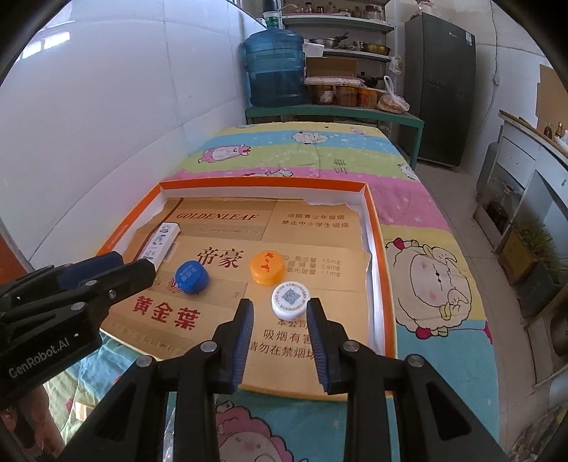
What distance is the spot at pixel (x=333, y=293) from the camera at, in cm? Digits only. 17.6
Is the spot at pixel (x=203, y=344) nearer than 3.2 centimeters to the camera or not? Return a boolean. false
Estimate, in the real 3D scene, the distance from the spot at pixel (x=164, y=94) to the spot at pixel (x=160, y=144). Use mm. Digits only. 123
